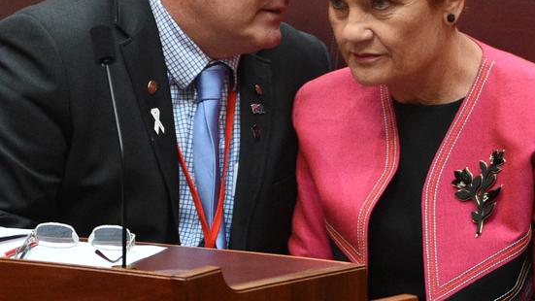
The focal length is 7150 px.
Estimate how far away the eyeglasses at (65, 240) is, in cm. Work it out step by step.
Opposite edges: (5, 255), (134, 239)
Real size across the view ≈ 16.2 cm
Apparent size = √((134 − 5)² + (255 − 239)²) = 130 px
Distance = focal length × real size ÷ apparent size = 7150 × 16.2 ÷ 130 = 891.0 cm
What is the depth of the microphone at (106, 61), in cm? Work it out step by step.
Opposite edges: (93, 26), (125, 267)
Real size across the view ≈ 30.5 cm
Apparent size = √((125 − 93)² + (267 − 26)²) = 243 px
Distance = focal length × real size ÷ apparent size = 7150 × 30.5 ÷ 243 = 897.4 cm
